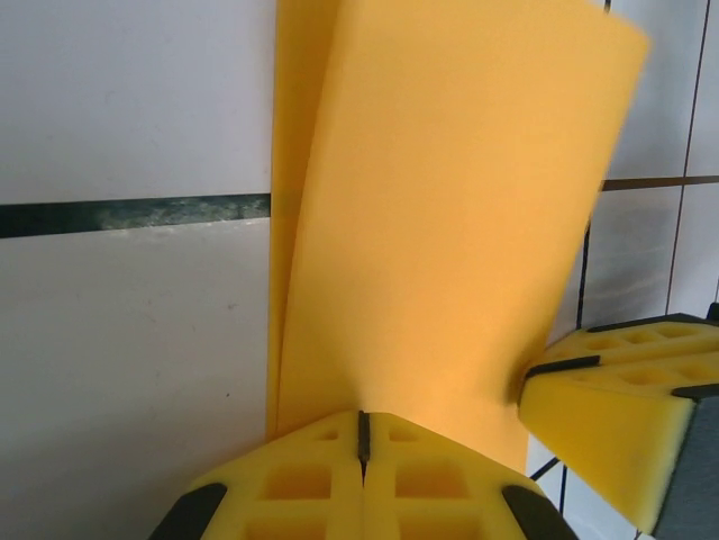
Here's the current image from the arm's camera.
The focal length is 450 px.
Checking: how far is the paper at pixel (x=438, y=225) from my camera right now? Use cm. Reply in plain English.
The paper at pixel (x=438, y=225) has a depth from the camera of 10.0 cm.
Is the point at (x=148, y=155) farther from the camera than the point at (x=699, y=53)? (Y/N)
N.
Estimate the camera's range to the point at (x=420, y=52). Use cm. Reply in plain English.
The point at (x=420, y=52) has a depth from the camera of 8.6 cm.
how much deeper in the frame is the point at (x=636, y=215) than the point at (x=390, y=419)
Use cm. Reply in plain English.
The difference in camera distance, the point at (x=636, y=215) minus the point at (x=390, y=419), is 9.4 cm.
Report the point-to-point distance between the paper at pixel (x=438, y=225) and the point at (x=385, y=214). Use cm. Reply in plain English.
The distance of the paper at pixel (x=438, y=225) from the point at (x=385, y=214) is about 1.6 cm.
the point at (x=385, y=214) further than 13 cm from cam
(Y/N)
N.
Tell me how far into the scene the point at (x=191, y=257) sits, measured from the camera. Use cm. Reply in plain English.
The point at (x=191, y=257) lies at roughly 6.8 cm from the camera.
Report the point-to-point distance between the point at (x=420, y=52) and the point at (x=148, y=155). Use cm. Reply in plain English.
As the crow flies, the point at (x=420, y=52) to the point at (x=148, y=155) is 5.5 cm.
